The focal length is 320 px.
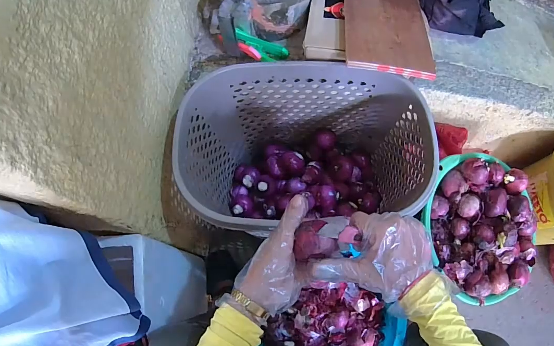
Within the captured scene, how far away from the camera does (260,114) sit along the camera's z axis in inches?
29.63

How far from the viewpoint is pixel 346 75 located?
605mm

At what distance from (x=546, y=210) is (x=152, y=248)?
931mm

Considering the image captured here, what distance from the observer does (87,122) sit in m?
0.357

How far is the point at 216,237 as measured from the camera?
0.918m

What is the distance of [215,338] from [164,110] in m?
0.428

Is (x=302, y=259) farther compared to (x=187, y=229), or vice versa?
(x=187, y=229)

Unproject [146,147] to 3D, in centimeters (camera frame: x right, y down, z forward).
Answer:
(-22.4, -5.0, 52.4)

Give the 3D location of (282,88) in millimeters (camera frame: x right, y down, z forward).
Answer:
(10, -177, 660)

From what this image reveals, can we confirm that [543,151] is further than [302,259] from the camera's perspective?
Yes

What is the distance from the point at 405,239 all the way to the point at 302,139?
1.736 ft

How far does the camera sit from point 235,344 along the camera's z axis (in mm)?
323

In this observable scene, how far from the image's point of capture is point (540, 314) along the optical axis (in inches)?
28.21

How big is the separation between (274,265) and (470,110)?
1.971ft

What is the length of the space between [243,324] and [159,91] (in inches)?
16.99

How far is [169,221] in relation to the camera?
2.098 feet

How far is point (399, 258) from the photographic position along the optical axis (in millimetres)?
337

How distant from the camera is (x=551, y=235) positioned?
0.648 metres

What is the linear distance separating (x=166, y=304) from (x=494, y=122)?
2.814ft

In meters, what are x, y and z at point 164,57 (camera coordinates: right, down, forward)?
(-0.212, -0.226, 0.559)
